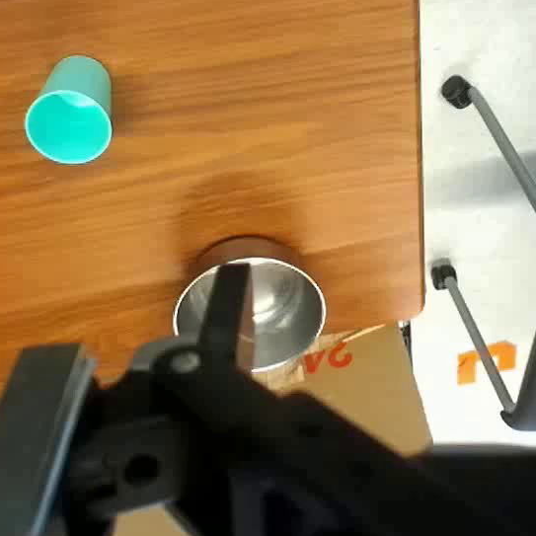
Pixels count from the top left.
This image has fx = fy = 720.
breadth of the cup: 1.8 inches.
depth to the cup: 16.6 inches.
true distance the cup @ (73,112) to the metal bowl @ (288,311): 10.2 inches.
